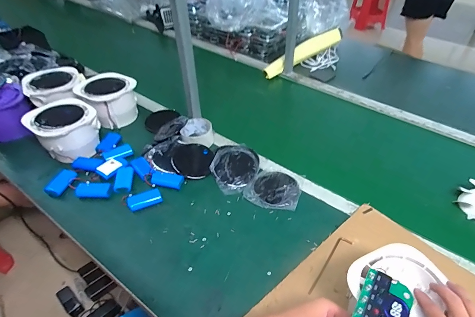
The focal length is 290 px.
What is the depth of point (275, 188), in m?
0.673
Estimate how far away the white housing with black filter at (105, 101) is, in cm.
82.7
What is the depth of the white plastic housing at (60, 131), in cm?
73.0
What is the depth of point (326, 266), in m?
0.540
